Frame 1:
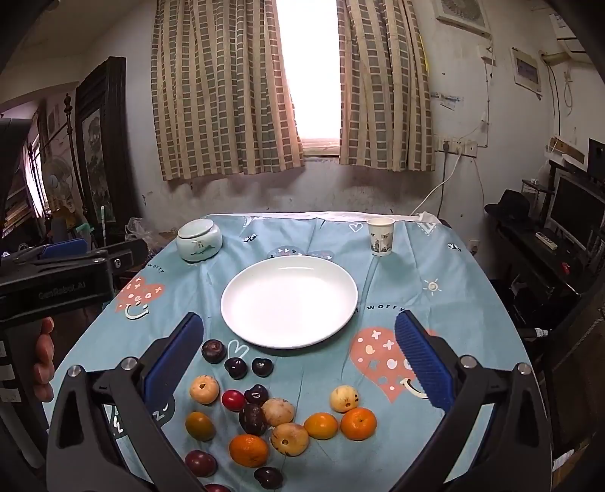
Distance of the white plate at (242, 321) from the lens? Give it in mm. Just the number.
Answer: 401
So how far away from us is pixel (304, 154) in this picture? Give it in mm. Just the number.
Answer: 1131
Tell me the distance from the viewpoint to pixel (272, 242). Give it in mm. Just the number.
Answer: 655
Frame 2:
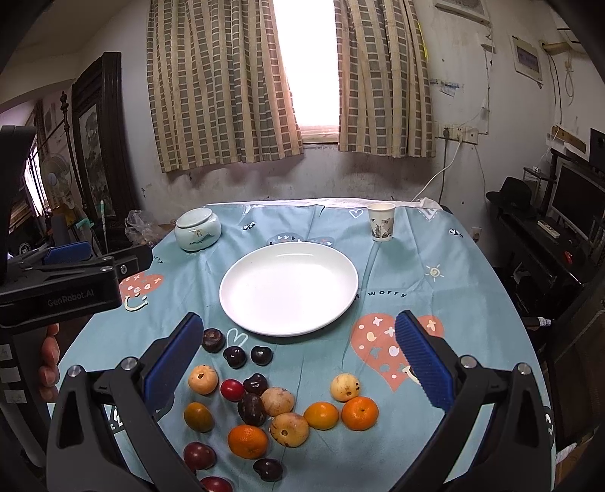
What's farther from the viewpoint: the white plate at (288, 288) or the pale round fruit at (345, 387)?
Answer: white plate
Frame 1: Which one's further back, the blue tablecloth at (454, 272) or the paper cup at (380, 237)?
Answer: paper cup
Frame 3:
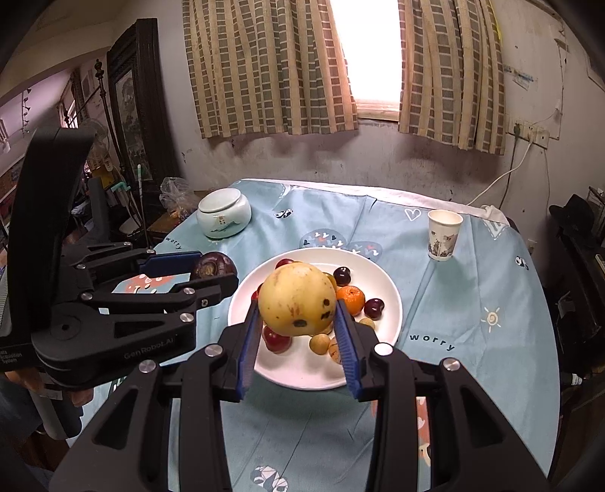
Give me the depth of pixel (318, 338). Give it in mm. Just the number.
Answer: 287
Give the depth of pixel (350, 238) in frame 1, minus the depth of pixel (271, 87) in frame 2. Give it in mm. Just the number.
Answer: -243
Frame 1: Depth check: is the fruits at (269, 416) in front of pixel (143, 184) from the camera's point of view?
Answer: Yep
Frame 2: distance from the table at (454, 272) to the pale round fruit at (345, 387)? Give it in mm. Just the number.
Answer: 330
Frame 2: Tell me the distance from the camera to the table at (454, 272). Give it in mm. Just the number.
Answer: 402
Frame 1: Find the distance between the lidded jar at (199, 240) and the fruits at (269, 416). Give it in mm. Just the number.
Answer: 468
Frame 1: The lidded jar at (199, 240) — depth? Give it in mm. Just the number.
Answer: 571
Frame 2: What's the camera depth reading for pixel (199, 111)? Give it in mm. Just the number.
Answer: 1057
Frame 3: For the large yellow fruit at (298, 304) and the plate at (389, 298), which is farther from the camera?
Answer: plate
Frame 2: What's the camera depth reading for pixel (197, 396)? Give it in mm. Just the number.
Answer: 262
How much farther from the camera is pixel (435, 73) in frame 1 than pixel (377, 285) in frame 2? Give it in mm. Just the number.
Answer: 342
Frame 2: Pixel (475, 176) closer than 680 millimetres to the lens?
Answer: Nope
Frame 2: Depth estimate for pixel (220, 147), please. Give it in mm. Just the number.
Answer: 1065
